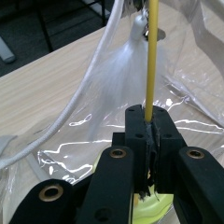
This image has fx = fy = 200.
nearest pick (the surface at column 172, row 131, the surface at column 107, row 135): the surface at column 172, row 131
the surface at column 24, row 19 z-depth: 1.591 m
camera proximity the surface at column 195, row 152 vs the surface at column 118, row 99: the surface at column 195, row 152
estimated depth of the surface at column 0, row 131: 0.309 m
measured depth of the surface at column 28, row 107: 0.333 m
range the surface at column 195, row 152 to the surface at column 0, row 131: 0.305 m
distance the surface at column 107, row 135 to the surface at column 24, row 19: 1.631 m
